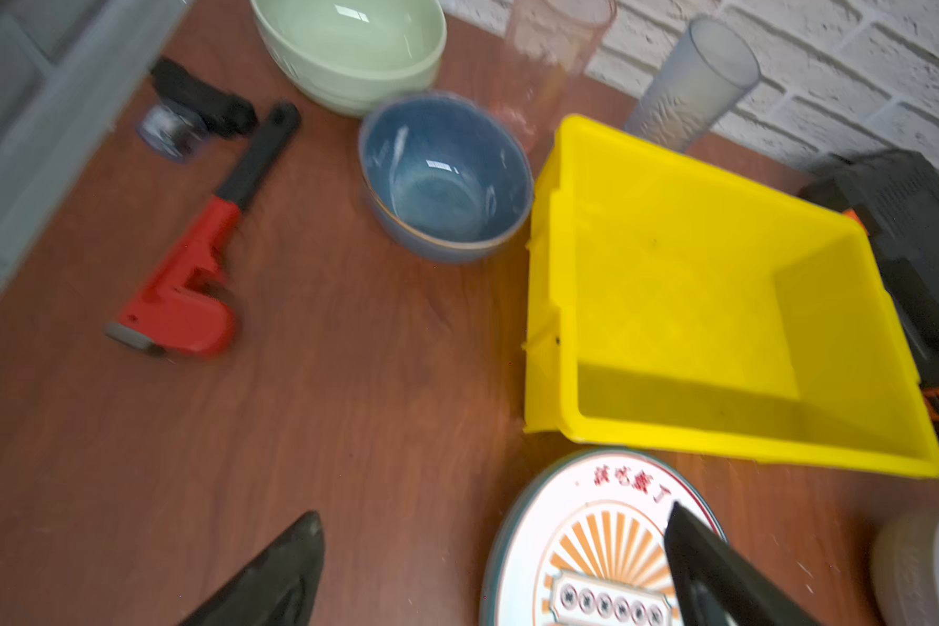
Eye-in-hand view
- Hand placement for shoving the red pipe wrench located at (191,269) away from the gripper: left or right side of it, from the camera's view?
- right
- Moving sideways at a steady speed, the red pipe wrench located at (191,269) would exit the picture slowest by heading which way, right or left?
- right
